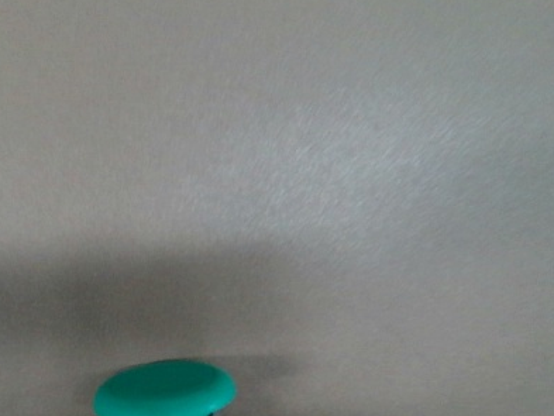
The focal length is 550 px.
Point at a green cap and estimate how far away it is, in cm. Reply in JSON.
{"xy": [162, 401], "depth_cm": 14.5}
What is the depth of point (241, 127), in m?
0.162
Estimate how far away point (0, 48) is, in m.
0.163
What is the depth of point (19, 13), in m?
0.162
